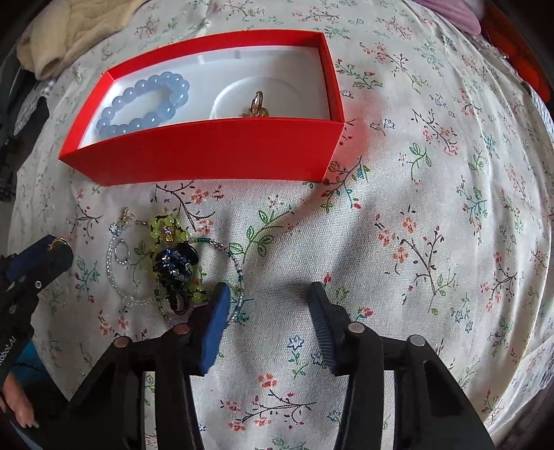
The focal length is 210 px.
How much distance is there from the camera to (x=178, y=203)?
0.429 ft

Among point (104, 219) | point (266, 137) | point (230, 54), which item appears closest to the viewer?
point (266, 137)

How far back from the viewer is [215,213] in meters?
0.13

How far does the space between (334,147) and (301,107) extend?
0.107ft

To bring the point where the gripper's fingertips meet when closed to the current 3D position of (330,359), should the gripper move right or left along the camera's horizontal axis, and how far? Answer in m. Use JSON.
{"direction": "right", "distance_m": 0.021}

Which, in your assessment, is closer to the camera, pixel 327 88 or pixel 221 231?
pixel 327 88

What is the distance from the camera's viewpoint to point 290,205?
13.1 centimetres

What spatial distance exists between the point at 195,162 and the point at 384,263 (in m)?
0.13

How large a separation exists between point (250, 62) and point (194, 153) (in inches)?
3.23

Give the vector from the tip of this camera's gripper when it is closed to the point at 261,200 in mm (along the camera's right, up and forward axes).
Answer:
(-7, 57, 0)

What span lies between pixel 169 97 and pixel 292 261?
13.2 cm

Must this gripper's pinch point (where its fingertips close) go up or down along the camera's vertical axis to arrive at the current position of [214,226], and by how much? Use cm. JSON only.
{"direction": "up", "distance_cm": 4.1}

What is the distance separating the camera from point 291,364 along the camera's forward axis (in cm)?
11.2

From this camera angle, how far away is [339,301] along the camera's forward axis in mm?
118

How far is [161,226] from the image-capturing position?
119 mm

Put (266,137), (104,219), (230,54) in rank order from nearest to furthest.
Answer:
(266,137) < (230,54) < (104,219)

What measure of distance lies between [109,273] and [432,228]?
0.24 m

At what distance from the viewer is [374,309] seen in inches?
4.45

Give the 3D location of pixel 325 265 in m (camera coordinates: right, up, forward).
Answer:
(0.032, -0.019, 0.122)

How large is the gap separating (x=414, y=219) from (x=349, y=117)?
90 mm

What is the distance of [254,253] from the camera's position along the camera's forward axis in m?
0.13

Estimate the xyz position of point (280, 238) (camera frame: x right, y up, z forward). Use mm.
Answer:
(5, -3, 126)

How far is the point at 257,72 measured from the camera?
0.366 feet

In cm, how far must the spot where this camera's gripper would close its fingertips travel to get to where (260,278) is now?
1.4

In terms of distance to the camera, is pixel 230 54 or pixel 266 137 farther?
pixel 230 54

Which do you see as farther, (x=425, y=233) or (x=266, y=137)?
(x=425, y=233)

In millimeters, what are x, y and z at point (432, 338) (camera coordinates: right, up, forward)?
(112, -73, 103)
